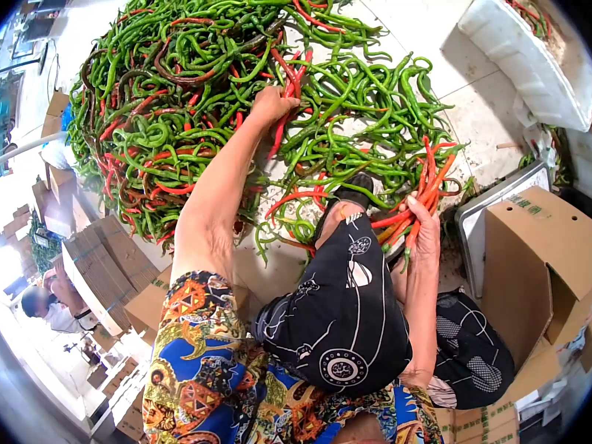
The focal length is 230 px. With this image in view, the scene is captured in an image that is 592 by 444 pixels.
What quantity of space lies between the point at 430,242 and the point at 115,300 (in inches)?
42.36

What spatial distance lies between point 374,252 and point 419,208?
141mm

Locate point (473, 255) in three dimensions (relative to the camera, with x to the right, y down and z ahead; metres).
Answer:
(0.430, 0.078, 0.421)

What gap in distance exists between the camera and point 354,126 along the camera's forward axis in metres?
0.482

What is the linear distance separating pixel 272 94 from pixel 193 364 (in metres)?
0.428

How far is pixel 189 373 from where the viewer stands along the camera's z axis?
0.467 ft

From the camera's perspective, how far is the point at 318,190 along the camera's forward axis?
1.854ft

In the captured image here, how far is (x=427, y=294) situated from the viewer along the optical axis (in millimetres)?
325

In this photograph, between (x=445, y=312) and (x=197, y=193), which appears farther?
(x=445, y=312)

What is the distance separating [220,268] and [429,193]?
35.3cm

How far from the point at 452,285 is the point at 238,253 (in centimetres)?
70.2

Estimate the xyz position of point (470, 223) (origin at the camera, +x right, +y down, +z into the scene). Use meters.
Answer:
(0.395, 0.003, 0.400)

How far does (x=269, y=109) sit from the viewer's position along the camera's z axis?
14.19 inches

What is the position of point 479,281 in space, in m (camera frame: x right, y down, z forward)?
(0.486, 0.155, 0.437)

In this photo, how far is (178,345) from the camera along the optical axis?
162 mm

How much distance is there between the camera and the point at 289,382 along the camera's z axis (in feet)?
0.647

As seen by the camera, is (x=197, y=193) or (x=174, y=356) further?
(x=197, y=193)

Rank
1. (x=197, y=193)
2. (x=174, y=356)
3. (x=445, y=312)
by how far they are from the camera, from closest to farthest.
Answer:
(x=174, y=356), (x=197, y=193), (x=445, y=312)

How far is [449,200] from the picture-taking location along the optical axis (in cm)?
48.5

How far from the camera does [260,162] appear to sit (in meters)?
0.582

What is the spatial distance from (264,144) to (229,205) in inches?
11.94

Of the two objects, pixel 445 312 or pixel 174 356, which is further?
pixel 445 312

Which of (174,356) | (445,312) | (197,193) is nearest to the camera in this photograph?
(174,356)
